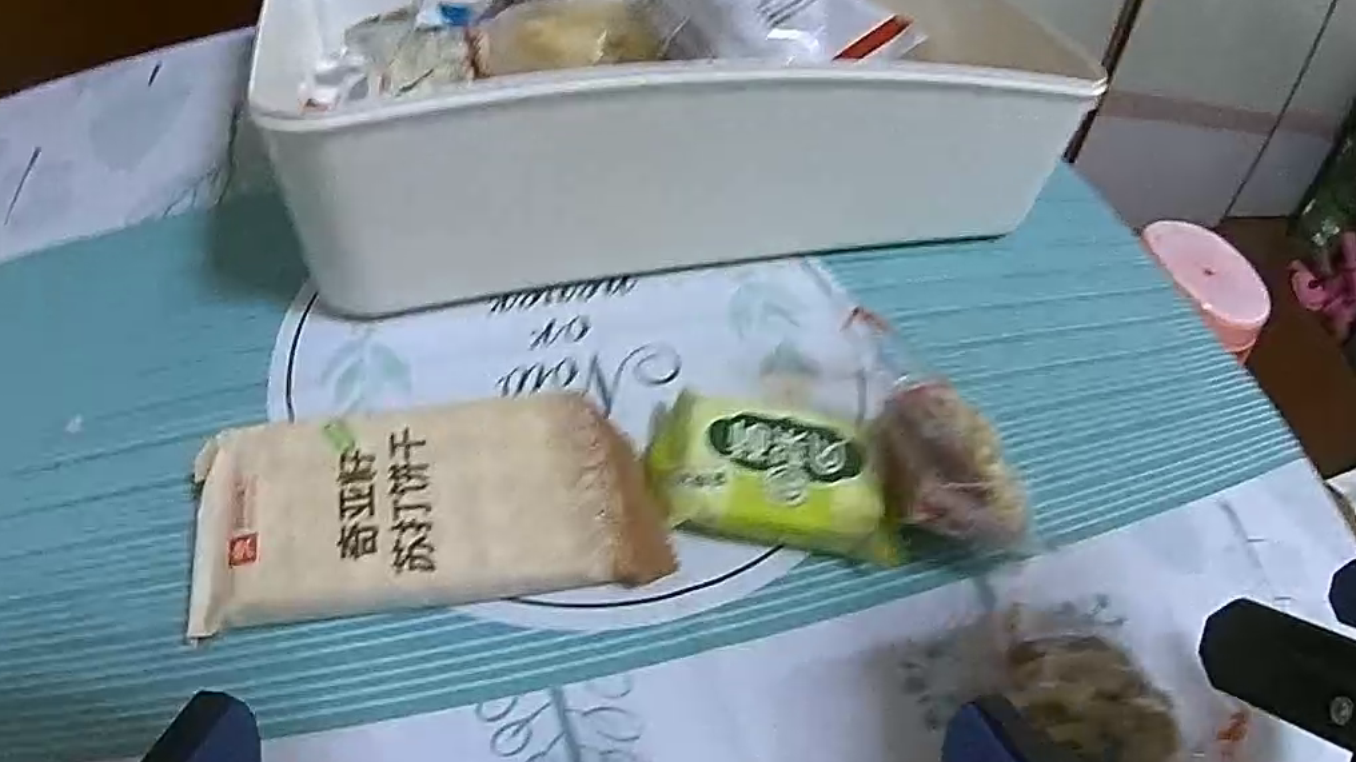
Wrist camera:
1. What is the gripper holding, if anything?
Nothing that can be seen.
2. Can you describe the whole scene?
A table with a teal and white patterned covering has a white plastic container on it, with various packaged items inside. In front of the container are a beige packet with Chinese writing, a green packet and a clear-wrapped snack, with another wrapped item nearer the camera. Dark gripper parts show along the bottom and right edges, and a pink lidded object stands beyond the table on the right.
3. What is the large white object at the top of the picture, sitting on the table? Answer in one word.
Bin
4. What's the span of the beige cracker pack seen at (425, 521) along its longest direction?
around 5.0 inches
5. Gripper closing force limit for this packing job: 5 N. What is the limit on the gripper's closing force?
5 N
